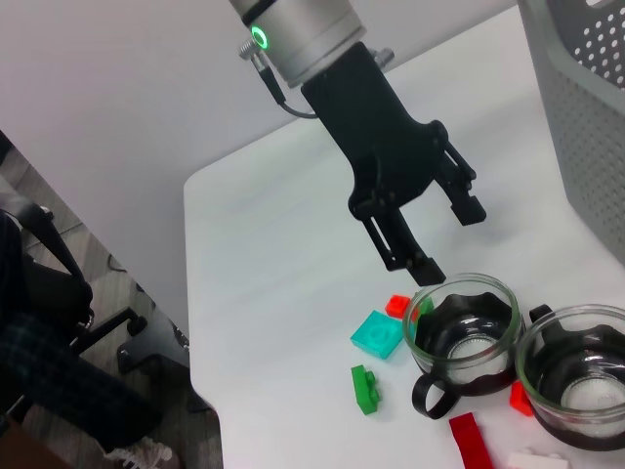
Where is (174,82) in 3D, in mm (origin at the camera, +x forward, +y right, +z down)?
(742, -180, -194)

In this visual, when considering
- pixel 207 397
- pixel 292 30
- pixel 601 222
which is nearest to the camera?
pixel 292 30

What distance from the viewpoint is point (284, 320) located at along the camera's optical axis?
51.6cm

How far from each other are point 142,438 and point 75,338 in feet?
1.25

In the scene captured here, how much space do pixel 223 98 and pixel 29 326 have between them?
2.818 feet

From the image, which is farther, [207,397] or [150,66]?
[150,66]

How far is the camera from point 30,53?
0.69 meters

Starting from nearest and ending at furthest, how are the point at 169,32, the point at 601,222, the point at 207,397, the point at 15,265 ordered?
the point at 601,222 → the point at 207,397 → the point at 169,32 → the point at 15,265

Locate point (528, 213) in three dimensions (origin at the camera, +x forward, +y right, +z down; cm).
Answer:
(48.1, 17.0, -2.0)

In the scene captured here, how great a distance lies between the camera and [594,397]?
13.77 inches

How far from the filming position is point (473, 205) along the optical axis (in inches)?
17.53

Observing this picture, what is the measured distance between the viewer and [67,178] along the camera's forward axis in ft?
2.58

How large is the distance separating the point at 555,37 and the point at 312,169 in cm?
37.4

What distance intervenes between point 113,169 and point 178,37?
19.8 cm

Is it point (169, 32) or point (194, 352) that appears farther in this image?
point (169, 32)

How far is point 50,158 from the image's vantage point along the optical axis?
765 millimetres

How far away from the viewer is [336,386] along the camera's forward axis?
1.436ft

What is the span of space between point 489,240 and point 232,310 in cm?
24.3

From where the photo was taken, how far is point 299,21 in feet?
1.07

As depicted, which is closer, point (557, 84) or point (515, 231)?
point (557, 84)

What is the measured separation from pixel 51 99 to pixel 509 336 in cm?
61.2

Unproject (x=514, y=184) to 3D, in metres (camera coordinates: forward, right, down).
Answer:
(0.515, 0.169, -0.047)

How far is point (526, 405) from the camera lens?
35.3cm
